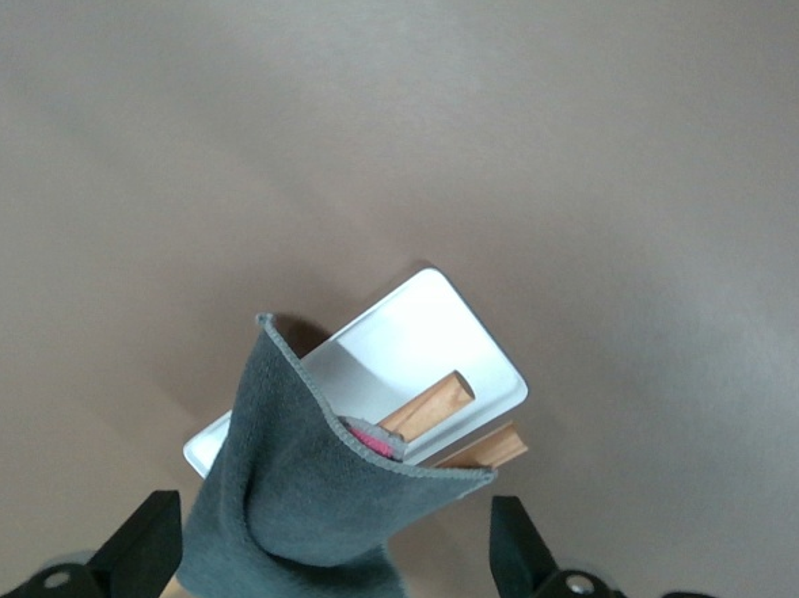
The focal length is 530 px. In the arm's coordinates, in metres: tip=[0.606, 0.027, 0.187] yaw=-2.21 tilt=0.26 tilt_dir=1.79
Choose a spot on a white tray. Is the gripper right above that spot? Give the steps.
White tray: at (422, 334)
Spot straight below the gripper: (372, 426)
Error right in the picture ≈ 0.012 m
Error up in the picture ≈ 0.003 m
Picture right, in the arm's axes = (cos(yaw), sin(yaw)) = (cos(-2.21), sin(-2.21)) = (-0.597, -0.803)
Picture up, in the arm's axes = (-sin(yaw), cos(yaw)) = (0.803, -0.597)
Move = error right × picture right + error up × picture up = 0.012 × (-0.597, -0.803) + 0.003 × (0.803, -0.597) = (-0.005, -0.011) m
New position = tip + move = (0.606, 0.027) + (-0.005, -0.011) = (0.601, 0.016) m
Length of the move = √((-0.005)² + (-0.011)²) = 0.012 m
Lined up (within 0.02 m)? 0.012 < 0.02, so yes
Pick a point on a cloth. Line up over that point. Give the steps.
Cloth: at (299, 509)
Spot straight below the gripper: (372, 426)
Error right in the picture ≈ -0.033 m
Error up in the picture ≈ -0.039 m
Picture right, in the arm's axes = (cos(yaw), sin(yaw)) = (cos(-2.21), sin(-2.21)) = (-0.597, -0.803)
Picture up, in the arm's axes = (-sin(yaw), cos(yaw)) = (0.803, -0.597)
Move = error right × picture right + error up × picture up = -0.033 × (-0.597, -0.803) + (-0.039) × (0.803, -0.597) = (-0.012, 0.050) m
New position = tip + move = (0.606, 0.027) + (-0.012, 0.050) = (0.594, 0.077) m
Length of the move = √((-0.012)² + 0.050²) = 0.051 m
Lined up already (within 0.02 m)? 0.051 ≥ 0.02, so no
